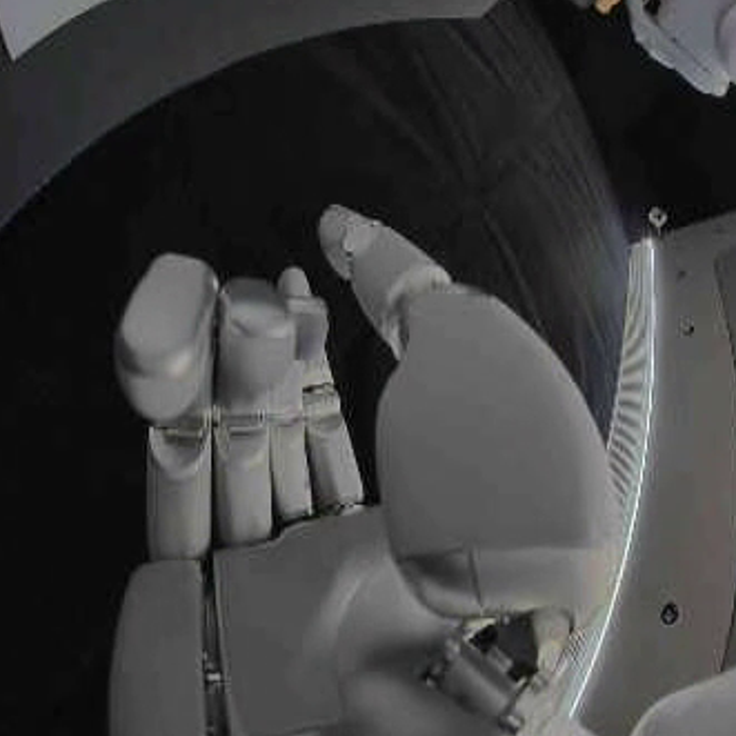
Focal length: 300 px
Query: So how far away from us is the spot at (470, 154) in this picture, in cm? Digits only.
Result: 87.5
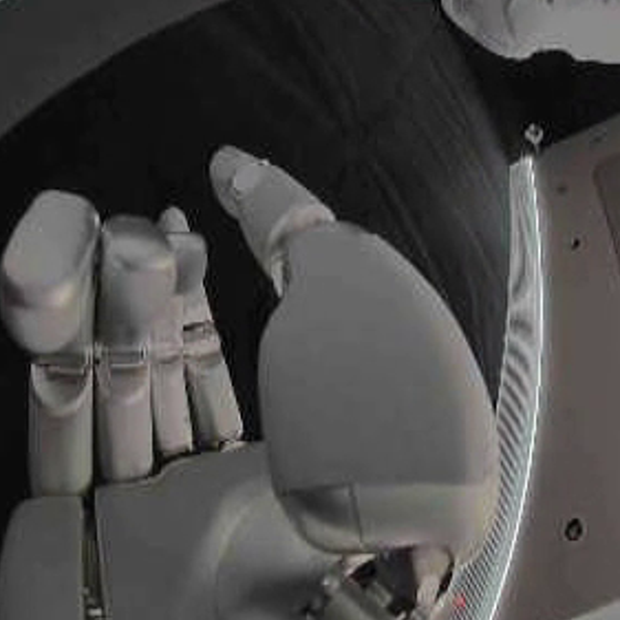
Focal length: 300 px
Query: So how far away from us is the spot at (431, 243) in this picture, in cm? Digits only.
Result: 117.7
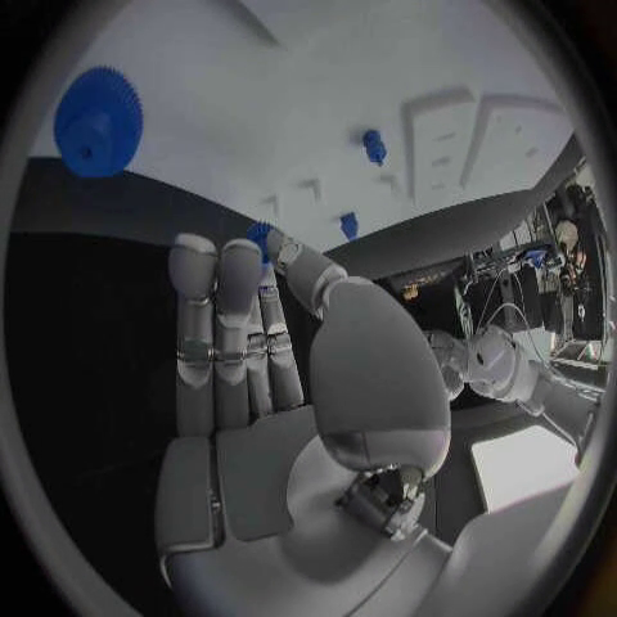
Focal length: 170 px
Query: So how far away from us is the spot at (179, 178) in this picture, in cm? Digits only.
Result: 9.7
